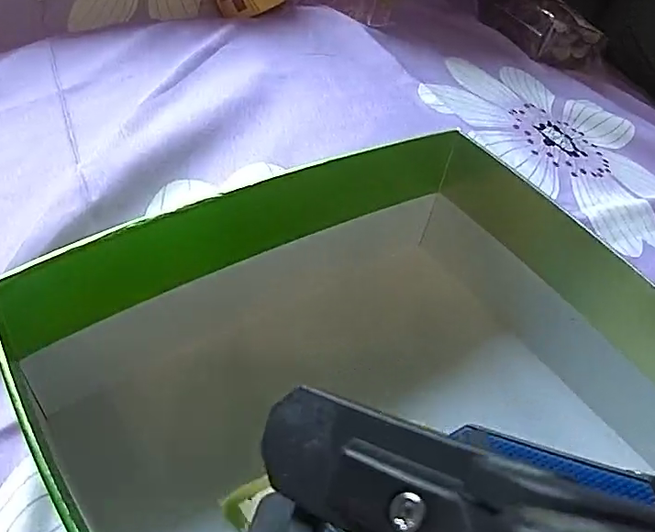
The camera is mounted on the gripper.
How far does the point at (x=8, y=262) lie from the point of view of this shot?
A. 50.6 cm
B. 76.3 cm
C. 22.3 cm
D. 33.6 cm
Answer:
C. 22.3 cm
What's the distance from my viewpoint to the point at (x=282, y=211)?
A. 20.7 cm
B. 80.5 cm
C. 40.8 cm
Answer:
A. 20.7 cm
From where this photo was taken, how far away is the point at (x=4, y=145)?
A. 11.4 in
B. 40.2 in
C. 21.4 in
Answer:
A. 11.4 in
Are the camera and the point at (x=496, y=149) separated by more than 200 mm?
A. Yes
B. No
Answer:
A. Yes
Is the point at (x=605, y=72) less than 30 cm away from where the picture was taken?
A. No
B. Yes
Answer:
A. No
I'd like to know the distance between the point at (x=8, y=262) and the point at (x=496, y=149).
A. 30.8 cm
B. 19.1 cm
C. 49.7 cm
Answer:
A. 30.8 cm
